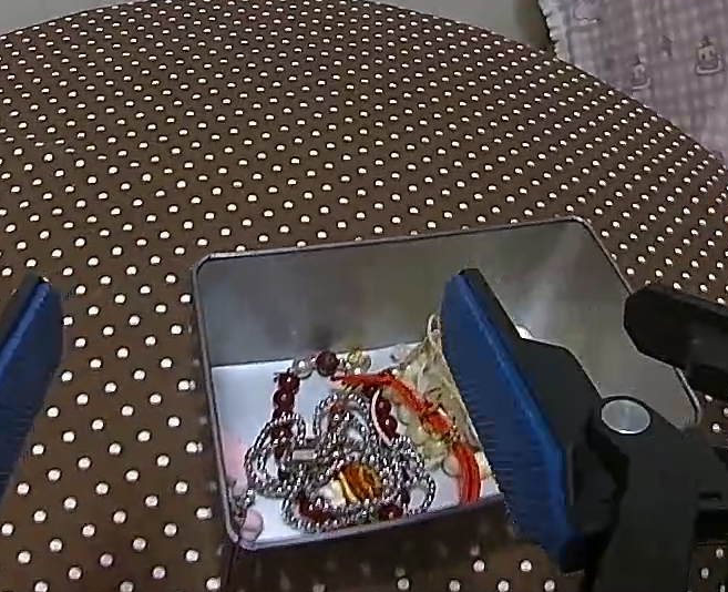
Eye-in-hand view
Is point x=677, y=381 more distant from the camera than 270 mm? No
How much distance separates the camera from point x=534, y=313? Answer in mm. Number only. 272
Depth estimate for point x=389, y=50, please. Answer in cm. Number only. 42
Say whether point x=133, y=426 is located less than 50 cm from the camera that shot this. Yes
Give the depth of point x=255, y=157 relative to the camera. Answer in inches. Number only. 13
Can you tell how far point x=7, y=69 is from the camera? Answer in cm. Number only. 34
